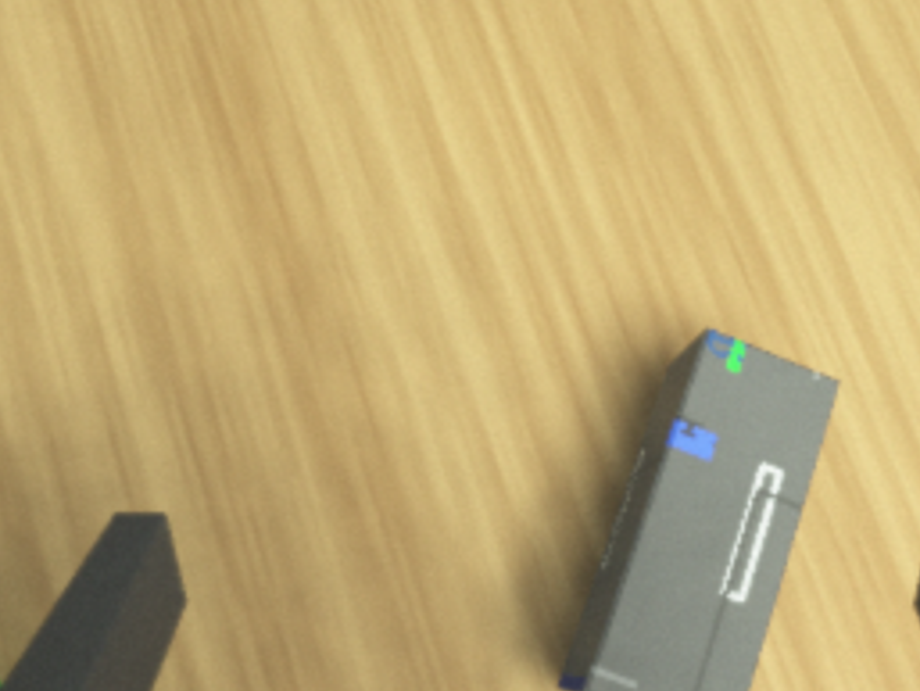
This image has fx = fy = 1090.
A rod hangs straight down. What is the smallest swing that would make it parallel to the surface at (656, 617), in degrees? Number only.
90
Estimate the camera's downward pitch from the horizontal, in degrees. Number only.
74
